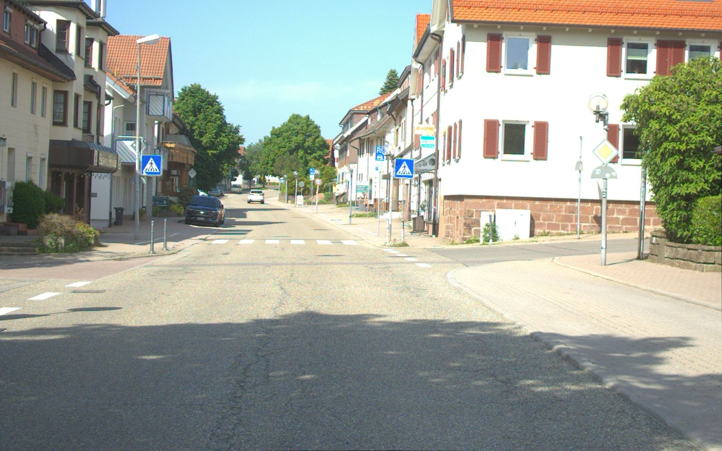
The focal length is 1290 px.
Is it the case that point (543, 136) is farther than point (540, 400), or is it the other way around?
point (543, 136)

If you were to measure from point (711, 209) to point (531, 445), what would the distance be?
65.2ft

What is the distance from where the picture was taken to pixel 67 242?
36.7m

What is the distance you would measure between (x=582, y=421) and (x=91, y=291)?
13259 millimetres

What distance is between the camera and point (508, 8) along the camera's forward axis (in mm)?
42886

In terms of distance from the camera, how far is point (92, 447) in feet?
26.1

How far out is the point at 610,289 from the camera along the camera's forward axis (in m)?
22.0

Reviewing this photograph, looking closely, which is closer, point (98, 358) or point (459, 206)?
point (98, 358)

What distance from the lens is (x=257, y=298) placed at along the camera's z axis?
63.9 ft

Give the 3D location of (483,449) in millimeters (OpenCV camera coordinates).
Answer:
(776, 1413, 8026)

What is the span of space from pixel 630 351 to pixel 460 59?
36978 mm

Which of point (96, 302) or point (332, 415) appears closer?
point (332, 415)

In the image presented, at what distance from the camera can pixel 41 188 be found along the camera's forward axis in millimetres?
43776

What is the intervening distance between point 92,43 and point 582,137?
20.7 m

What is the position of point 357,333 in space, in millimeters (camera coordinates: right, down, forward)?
(-9, 1278, 14785)

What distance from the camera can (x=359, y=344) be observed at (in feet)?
44.6

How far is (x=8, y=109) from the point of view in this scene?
40.9 meters

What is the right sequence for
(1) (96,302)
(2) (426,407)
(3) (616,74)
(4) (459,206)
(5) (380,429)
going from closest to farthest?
1. (5) (380,429)
2. (2) (426,407)
3. (1) (96,302)
4. (3) (616,74)
5. (4) (459,206)

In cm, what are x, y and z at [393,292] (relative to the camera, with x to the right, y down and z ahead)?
(57, 116, 2096)

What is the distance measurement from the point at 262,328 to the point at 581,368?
4.70 m

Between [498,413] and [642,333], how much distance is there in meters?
5.92

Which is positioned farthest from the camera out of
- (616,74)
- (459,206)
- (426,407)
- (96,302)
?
(459,206)

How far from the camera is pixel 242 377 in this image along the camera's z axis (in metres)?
11.0
